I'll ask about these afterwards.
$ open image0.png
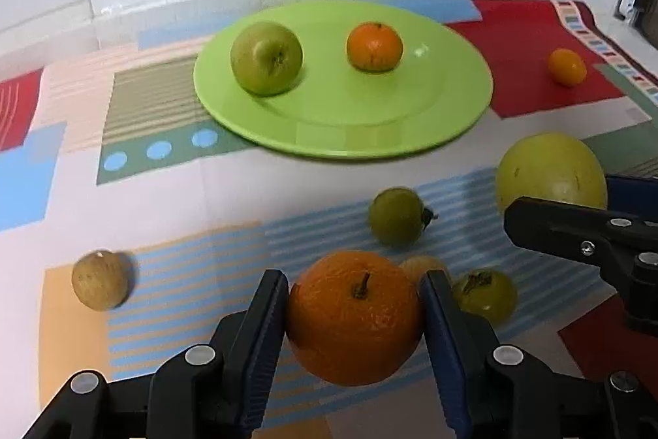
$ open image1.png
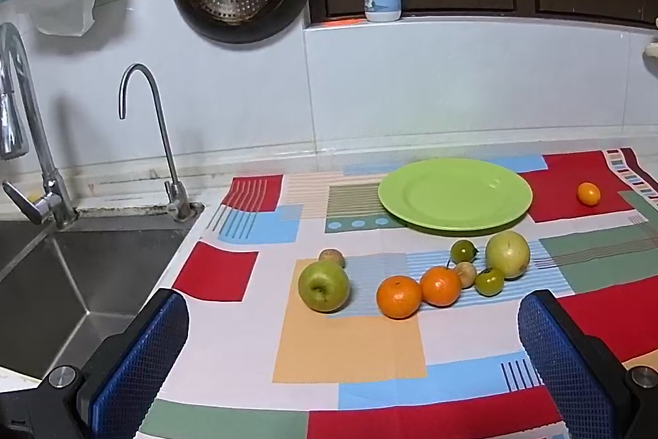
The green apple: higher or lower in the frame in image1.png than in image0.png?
lower
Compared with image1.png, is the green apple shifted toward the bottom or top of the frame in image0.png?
top
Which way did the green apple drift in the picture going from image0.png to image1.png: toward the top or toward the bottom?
toward the bottom
